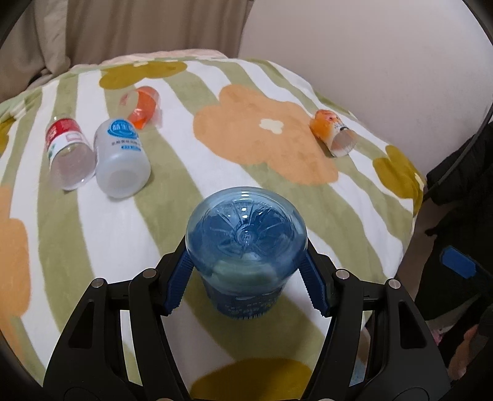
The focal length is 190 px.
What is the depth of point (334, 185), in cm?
27.4
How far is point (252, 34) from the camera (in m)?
0.760
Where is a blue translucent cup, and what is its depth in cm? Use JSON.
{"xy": [245, 247], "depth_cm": 9.0}
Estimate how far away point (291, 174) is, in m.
0.262
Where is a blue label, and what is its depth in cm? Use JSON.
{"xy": [122, 129], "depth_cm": 15.7}
